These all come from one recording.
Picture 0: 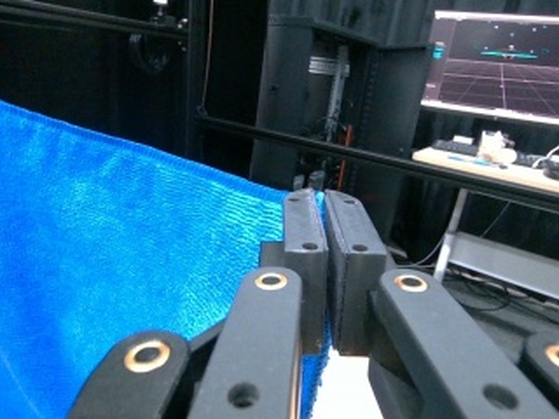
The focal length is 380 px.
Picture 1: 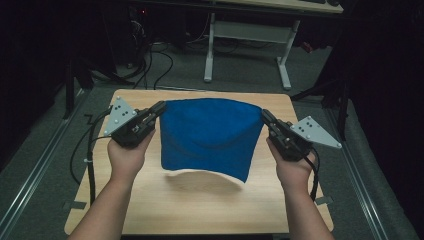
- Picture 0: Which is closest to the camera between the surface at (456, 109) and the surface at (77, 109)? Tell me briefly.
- The surface at (77, 109).
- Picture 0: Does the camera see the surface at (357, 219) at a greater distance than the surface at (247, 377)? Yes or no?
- yes
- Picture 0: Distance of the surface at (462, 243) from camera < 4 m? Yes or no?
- yes
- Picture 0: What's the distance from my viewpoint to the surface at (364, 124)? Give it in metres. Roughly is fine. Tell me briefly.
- Looks like 2.0 m.
